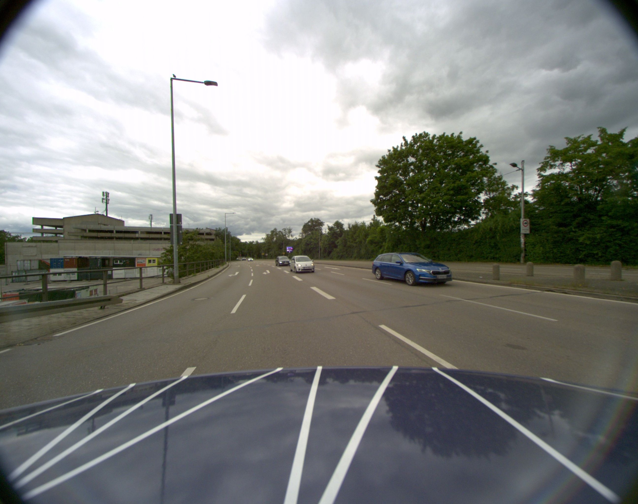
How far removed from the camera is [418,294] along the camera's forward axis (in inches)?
325

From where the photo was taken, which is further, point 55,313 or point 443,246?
point 443,246

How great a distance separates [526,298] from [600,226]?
47.7 ft

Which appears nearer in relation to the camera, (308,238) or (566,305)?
(566,305)

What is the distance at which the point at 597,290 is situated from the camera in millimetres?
7459

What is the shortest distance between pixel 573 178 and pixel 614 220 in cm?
363

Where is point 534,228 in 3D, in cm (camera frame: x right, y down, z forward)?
(1767, -213, 1845)

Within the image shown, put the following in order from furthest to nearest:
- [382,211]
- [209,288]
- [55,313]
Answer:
[382,211], [209,288], [55,313]

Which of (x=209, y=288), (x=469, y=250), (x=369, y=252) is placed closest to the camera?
(x=209, y=288)

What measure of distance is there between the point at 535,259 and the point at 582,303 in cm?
1544

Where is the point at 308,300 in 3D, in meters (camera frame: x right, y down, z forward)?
(-0.41, 1.65, 8.12)

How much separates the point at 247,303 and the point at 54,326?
15.5 ft

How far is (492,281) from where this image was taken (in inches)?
413

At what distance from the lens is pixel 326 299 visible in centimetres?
803

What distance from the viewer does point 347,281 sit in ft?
43.0

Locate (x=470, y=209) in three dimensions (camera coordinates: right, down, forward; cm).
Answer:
(1548, -465, 2315)

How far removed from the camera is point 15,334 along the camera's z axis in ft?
16.5

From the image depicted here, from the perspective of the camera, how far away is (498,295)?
7626 millimetres

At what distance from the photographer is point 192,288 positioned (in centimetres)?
1284

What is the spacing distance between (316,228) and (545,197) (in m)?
56.3

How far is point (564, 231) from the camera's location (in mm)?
16025

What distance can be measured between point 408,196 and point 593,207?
13.1 metres

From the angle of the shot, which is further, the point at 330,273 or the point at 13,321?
the point at 330,273
